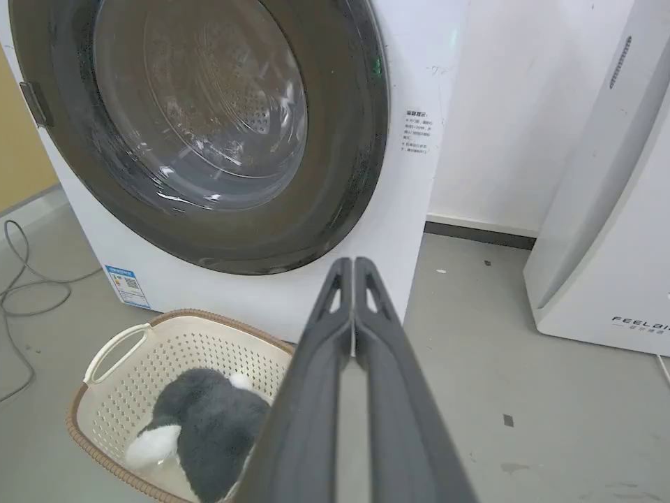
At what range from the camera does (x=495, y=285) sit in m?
0.87

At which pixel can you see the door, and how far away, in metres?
(348, 139), 0.368 metres

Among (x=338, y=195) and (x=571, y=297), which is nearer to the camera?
(x=338, y=195)

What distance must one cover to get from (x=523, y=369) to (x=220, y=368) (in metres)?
0.59

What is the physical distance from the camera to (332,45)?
32.0cm

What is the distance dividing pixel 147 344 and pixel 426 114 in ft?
1.75

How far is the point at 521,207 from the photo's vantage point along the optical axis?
0.91m

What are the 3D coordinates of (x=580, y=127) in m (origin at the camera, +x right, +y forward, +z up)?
(0.565, 0.757, 0.286)

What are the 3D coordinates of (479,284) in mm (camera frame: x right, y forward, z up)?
(371, 867, -84)

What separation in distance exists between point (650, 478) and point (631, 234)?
1.295ft

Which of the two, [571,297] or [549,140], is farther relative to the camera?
[549,140]

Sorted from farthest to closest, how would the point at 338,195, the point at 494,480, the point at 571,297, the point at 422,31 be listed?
1. the point at 571,297
2. the point at 494,480
3. the point at 338,195
4. the point at 422,31

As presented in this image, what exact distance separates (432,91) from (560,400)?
2.012ft

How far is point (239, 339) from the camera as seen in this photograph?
1.891 ft

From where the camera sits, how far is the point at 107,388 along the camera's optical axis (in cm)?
50.5

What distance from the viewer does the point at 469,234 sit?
3.279 feet

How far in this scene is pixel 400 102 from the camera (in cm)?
36.2

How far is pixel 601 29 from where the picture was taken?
0.65 m
